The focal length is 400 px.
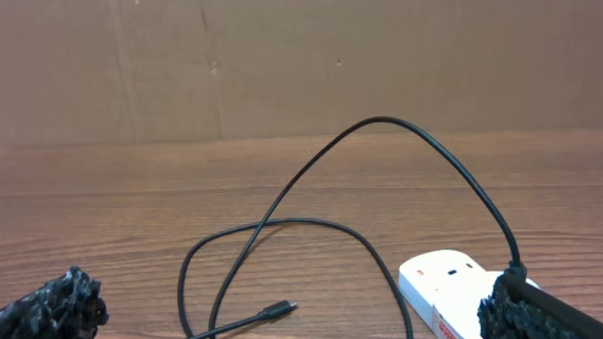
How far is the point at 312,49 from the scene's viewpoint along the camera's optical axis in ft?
1.905

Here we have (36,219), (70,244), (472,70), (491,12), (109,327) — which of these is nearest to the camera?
(109,327)

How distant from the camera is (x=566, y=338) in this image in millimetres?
71

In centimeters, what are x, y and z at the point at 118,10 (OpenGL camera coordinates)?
(-27.3, 23.6, -57.2)

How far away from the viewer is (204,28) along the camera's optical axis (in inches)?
22.68

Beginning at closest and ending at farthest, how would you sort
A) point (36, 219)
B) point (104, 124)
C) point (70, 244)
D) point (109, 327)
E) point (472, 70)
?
point (109, 327) → point (70, 244) → point (36, 219) → point (472, 70) → point (104, 124)

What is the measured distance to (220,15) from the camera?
566 millimetres

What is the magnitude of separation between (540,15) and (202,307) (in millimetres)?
567

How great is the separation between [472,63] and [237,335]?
490mm

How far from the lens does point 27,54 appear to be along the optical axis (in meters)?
0.611

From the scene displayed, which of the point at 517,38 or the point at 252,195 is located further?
the point at 517,38

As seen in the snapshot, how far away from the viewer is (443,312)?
264 millimetres

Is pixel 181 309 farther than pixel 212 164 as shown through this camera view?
No

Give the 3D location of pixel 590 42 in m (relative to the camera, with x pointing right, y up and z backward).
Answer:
(0.409, 0.180, -0.551)

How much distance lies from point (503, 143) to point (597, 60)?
18.0 cm

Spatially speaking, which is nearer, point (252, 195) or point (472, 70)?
point (252, 195)

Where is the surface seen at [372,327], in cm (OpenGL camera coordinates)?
(5.4, -12.1, -31.1)

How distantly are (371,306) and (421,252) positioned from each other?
85 mm

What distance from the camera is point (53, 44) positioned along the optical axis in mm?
601

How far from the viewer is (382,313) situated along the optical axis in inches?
12.69

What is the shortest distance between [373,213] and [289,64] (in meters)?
0.274

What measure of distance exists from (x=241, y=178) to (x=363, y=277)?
235 millimetres

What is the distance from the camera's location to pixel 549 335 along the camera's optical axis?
0.248ft
